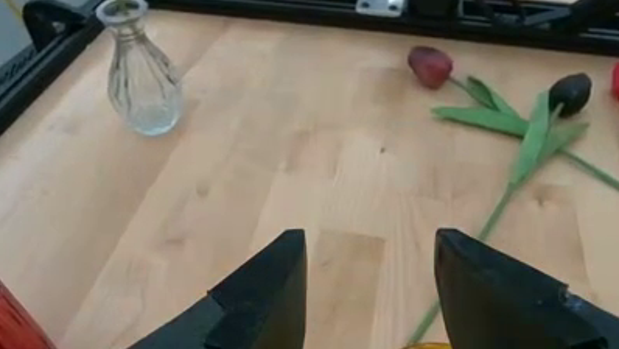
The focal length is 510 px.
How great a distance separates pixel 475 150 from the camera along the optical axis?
42.6 centimetres

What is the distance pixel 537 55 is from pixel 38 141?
49.4cm

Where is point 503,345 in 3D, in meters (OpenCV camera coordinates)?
(0.029, 0.026, 0.075)

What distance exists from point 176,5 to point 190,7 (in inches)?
0.71

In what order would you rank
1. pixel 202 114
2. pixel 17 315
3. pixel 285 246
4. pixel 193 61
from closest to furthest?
pixel 285 246, pixel 17 315, pixel 202 114, pixel 193 61

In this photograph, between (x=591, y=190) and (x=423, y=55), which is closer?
(x=591, y=190)

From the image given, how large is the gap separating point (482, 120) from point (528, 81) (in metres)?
0.089

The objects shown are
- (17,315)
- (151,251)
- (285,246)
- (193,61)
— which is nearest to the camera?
(285,246)

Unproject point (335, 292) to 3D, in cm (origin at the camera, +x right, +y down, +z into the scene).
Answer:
(1.7, 7.8, 33.5)

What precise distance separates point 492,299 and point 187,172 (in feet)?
1.190

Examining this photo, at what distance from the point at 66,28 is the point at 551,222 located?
0.515 metres

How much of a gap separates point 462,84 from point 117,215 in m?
0.332

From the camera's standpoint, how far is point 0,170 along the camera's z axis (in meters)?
0.422

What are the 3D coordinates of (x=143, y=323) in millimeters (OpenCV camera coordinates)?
(-105, 94, 323)

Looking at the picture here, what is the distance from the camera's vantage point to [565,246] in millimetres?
355

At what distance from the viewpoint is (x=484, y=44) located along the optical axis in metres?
0.540

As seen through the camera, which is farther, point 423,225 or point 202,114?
point 202,114

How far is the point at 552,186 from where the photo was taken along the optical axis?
15.55 inches

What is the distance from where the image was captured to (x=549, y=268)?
343 mm

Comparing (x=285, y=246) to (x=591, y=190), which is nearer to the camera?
(x=285, y=246)

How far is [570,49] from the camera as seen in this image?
20.61 inches

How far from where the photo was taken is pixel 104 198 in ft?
1.306

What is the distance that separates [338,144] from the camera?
0.437 meters
